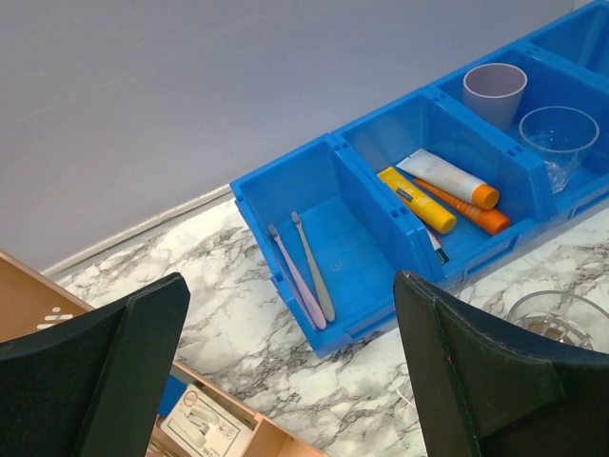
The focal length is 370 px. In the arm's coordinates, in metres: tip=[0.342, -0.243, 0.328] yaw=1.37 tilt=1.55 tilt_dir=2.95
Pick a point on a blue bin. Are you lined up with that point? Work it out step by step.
Blue bin: at (357, 248)
Where the gripper would land if lowered straight down: (367, 433)
Error right in the picture: about 0.011 m (as if seen from straight overhead; perspective puts the point's pixel left of the landing spot)
Error up in the picture: about 0.230 m
Picture right, in the arm's axes = (cos(yaw), sin(yaw)) = (cos(1.37), sin(1.37)) = (0.199, 0.980)
Picture up, in the arm's axes = (-sin(yaw), cos(yaw)) = (-0.980, 0.199)
Move = error right * picture right + error up * picture up = 0.011 * (0.199, 0.980) + 0.230 * (-0.980, 0.199) = (-0.223, 0.057) m
New position = tip + move = (0.342, -0.243) + (-0.223, 0.057) = (0.119, -0.186) m
Distance to move = sqrt((-0.223)^2 + 0.057^2) = 0.230 m
Lined up (within 0.02 m)? 0.230 >= 0.02, so no
